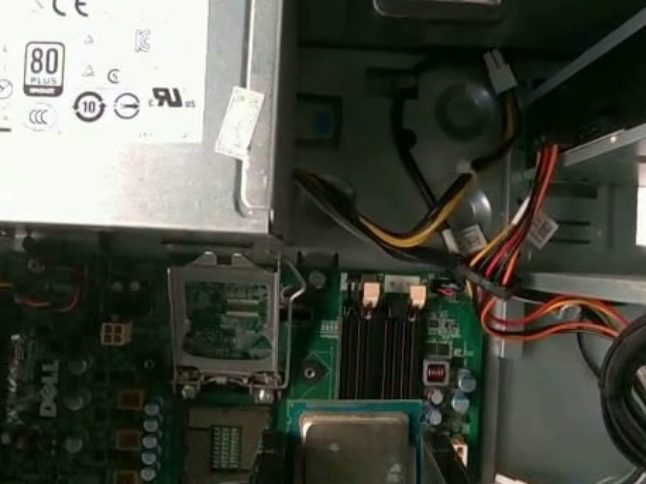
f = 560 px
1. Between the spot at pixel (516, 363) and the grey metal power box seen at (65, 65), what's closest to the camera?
grey metal power box seen at (65, 65)
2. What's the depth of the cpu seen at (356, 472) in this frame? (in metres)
0.154
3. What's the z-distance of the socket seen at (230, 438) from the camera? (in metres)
0.258
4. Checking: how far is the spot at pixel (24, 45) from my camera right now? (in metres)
0.120
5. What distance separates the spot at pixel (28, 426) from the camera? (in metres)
0.256
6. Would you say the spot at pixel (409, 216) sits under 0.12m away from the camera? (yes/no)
no
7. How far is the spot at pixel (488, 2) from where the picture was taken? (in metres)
0.126
